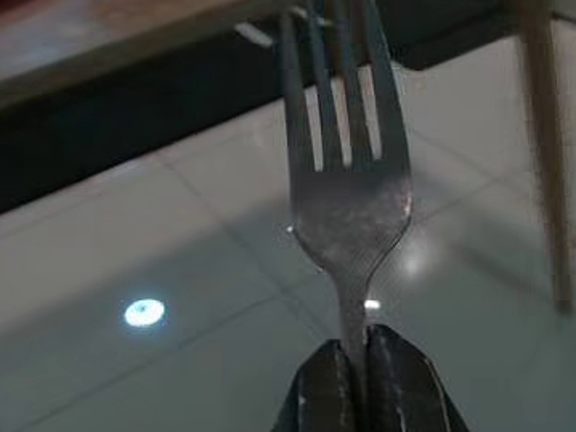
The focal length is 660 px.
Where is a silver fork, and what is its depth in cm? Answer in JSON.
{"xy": [350, 209], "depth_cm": 12.4}
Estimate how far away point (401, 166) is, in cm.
12.6
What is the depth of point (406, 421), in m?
0.078
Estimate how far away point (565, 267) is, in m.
1.037
